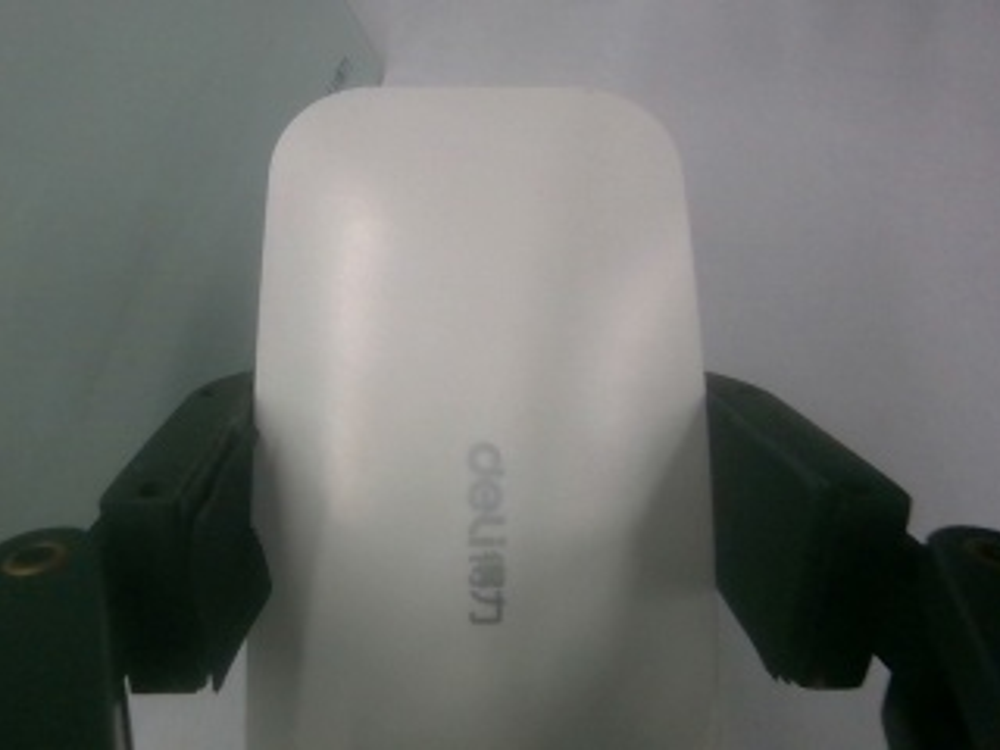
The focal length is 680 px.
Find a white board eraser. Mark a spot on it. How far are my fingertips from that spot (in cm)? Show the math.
Where the fingertips would meet: pixel (464, 420), depth ~ 11.4 cm
White board eraser: pixel (482, 473), depth ~ 8.4 cm
Ahead = object depth - fingertip depth = 8.4 - 11.4 = -3.0 cm
Right of the fingertips ~ 0.0 cm
Down from the fingertips ~ 0.5 cm
Distance = sqrt(ahead**2 + right**2 + down**2) = sqrt((-3.0)**2 + 0.0**2 + 0.5**2) = 3.0 cm
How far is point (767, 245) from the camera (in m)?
0.170
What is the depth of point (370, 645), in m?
0.081
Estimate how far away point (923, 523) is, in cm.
14.2
